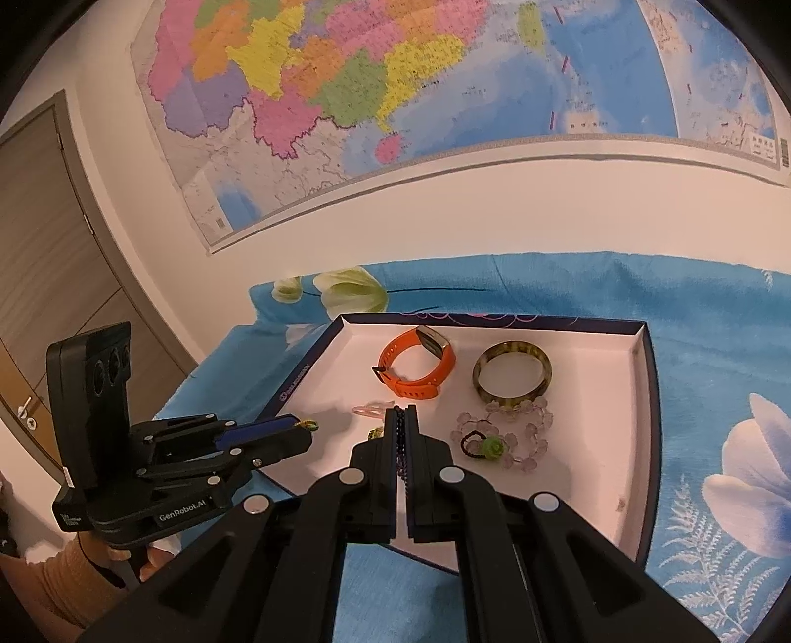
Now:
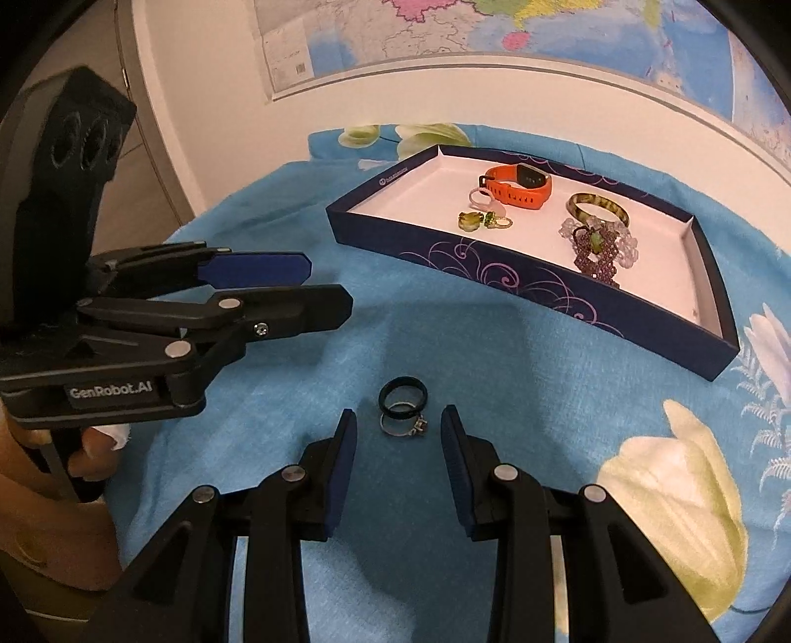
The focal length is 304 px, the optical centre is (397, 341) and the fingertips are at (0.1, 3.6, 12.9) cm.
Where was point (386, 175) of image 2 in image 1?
[299, 370]
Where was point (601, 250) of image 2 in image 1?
[499, 455]
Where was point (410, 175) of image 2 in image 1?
[324, 357]
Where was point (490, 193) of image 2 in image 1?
[386, 383]
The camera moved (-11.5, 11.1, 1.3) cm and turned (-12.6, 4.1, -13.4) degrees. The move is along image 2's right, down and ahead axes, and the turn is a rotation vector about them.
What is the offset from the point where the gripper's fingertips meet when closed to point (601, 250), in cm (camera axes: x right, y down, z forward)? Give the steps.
Match in image 1: (499, 455)
Lens distortion: too large to triangulate
Depth ≈ 17.3 cm
Right of the camera ≈ 14.4 cm
Down from the camera ≈ -6.5 cm
From the fingertips = (right, down, depth) - fingertips = (14.4, -6.5, 17.3) - (0.1, 3.6, 12.9) = (14.3, -10.1, 4.4) cm
Is that point where the fingertips would close? no
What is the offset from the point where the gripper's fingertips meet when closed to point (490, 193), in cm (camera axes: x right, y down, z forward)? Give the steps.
Match in image 1: (386, 383)
Lens distortion: too large to triangulate
Depth ≈ 24.7 cm
Right of the camera ≈ 8.5 cm
Down from the camera ≈ -13.7 cm
From the fingertips = (right, down, depth) - fingertips = (8.5, -13.7, 24.7) - (0.1, 3.6, 12.9) = (8.4, -17.3, 11.8) cm
Is that point where the fingertips would close? no
